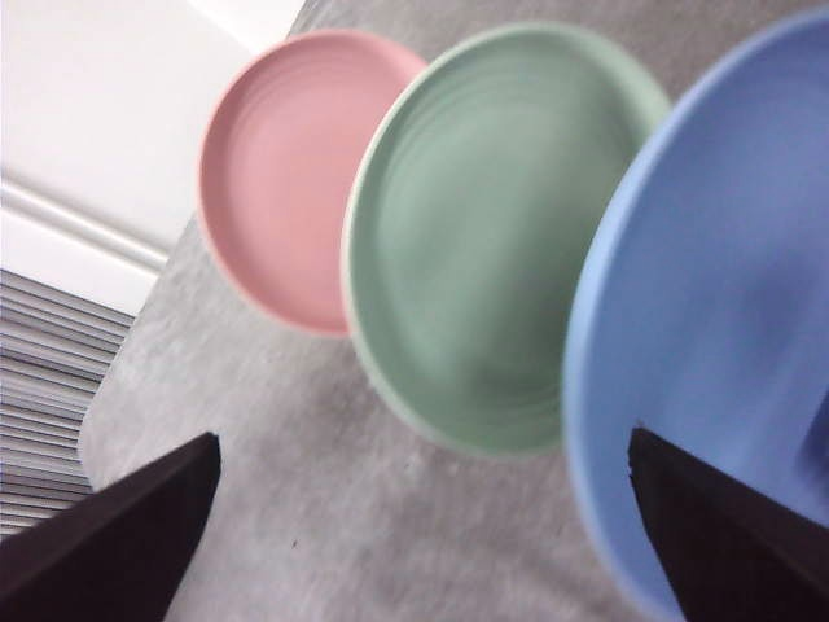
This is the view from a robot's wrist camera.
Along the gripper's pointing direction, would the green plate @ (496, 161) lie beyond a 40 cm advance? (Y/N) N.
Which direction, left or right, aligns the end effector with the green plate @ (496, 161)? right
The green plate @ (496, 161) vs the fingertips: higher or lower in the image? Higher.
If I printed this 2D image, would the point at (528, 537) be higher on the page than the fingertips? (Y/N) N.
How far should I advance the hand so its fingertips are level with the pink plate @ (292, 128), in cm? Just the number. 30.6
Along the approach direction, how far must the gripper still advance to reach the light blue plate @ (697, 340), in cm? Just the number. 7.4
